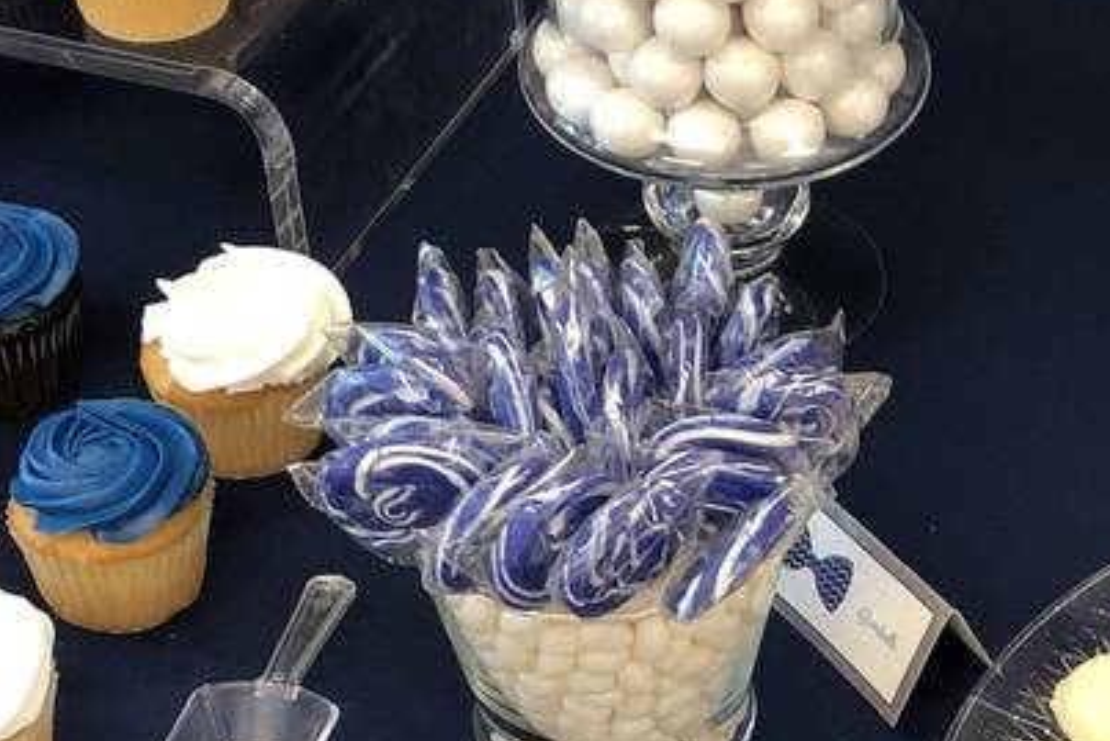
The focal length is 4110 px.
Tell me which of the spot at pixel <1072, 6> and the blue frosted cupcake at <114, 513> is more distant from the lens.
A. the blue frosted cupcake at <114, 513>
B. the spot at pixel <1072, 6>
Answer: B. the spot at pixel <1072, 6>
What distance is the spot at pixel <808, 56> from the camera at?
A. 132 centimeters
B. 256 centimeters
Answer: A. 132 centimeters
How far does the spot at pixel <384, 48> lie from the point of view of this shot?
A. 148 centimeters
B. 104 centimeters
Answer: A. 148 centimeters
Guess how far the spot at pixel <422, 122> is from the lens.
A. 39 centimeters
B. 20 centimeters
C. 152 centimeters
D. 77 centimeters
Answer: C. 152 centimeters
